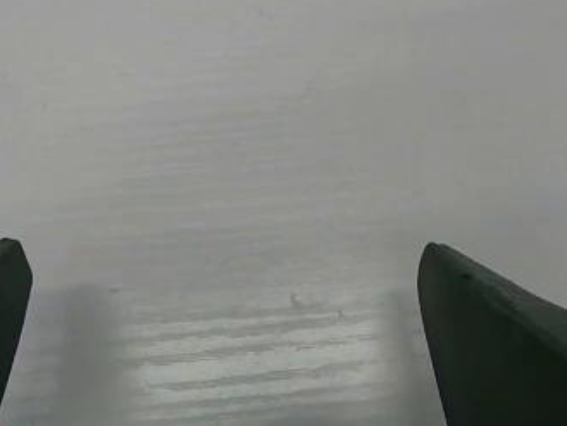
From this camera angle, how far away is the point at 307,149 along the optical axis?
19.2 cm

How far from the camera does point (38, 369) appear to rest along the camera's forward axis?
0.569 ft

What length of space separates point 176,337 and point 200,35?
90 mm

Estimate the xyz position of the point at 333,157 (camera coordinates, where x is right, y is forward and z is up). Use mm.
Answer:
(14, 191, 16)

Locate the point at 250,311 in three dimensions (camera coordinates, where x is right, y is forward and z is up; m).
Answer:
(-0.009, 0.179, -0.026)

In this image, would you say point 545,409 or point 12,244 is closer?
point 545,409

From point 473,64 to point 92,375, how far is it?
13.8 cm

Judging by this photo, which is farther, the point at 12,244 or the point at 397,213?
the point at 397,213

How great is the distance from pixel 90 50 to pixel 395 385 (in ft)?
0.426

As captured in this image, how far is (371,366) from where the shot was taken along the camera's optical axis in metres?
0.175

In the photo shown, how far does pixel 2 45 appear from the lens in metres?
0.201

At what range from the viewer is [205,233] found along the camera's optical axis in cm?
18.5

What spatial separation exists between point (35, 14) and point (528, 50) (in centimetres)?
15.1

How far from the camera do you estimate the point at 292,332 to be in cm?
17.7

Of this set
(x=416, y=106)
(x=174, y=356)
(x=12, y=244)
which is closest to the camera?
(x=12, y=244)

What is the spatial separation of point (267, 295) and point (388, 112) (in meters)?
0.063

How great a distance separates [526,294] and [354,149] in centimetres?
8.8

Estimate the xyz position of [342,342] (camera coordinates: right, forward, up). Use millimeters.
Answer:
(15, 177, -33)

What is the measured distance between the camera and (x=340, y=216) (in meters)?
0.186

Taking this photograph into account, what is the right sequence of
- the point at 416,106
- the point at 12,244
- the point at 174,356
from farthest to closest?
the point at 416,106
the point at 174,356
the point at 12,244

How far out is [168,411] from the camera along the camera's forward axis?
171 millimetres

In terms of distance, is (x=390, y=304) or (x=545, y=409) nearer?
(x=545, y=409)

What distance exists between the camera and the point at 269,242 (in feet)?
0.604
